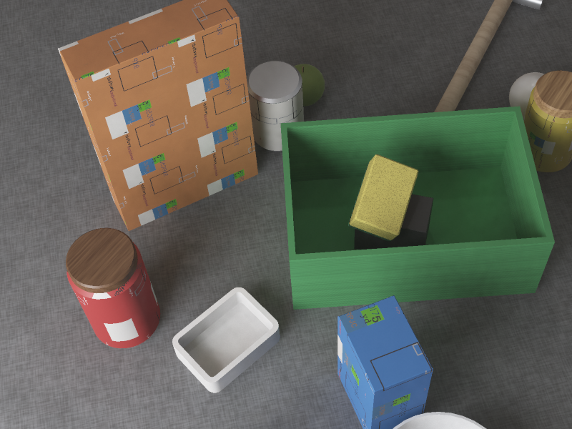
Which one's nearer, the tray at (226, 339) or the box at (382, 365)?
box
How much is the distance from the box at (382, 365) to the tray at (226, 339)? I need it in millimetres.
252
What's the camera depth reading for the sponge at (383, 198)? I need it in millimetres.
1071
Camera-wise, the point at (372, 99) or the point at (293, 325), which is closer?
point at (293, 325)
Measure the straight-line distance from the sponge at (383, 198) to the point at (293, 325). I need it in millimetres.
192
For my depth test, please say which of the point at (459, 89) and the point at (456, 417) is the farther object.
point at (459, 89)
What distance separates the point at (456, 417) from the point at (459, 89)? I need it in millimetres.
497
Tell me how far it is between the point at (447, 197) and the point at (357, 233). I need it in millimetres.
151
